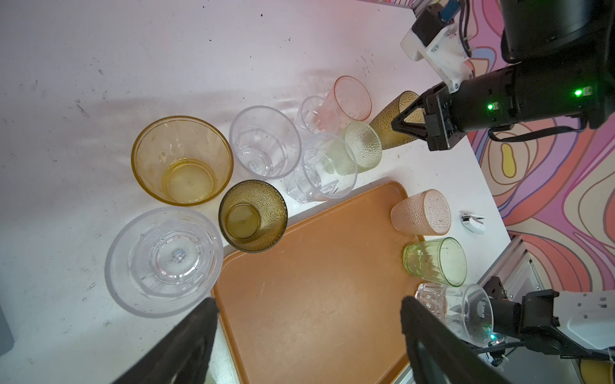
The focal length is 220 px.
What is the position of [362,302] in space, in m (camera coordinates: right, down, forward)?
(0.087, 0.173, 0.350)

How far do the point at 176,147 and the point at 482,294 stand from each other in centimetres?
49.5

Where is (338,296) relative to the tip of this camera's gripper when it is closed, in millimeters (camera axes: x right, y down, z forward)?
(47, 106, 239)

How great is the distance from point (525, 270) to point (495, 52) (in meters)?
0.564

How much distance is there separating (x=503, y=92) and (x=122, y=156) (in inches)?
16.61

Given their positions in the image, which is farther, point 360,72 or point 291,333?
point 360,72

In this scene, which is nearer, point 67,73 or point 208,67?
point 67,73

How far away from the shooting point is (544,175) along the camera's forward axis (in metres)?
0.556

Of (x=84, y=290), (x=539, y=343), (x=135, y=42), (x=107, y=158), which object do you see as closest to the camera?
(x=84, y=290)

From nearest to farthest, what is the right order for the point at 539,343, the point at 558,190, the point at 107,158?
the point at 107,158
the point at 539,343
the point at 558,190

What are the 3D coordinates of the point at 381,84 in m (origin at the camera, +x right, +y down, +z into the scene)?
(0.168, -0.227, 0.502)

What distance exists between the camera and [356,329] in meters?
0.335

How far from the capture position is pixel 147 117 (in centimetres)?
27.4

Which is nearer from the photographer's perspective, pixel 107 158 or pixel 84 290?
pixel 84 290

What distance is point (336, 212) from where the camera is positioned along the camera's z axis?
36.8 cm

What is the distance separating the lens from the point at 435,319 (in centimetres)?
7.7

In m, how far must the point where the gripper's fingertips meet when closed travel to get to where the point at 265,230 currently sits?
0.203

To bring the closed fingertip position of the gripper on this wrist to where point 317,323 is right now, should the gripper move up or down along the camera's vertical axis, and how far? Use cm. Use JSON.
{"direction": "down", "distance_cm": 13.1}

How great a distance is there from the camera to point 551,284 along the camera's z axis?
60.4 centimetres

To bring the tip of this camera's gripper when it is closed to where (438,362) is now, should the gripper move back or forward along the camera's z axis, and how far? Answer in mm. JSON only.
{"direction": "back", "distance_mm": 25}

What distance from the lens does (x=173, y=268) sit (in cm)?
25.1

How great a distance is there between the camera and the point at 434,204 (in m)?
0.374

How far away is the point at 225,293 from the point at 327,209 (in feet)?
0.600

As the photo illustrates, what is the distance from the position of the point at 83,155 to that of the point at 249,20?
12.39 inches

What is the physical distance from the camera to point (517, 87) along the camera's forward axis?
0.208m

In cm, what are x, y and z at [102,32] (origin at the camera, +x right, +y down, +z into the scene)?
(-26.2, -18.5, 27.2)

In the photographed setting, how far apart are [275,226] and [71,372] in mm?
225
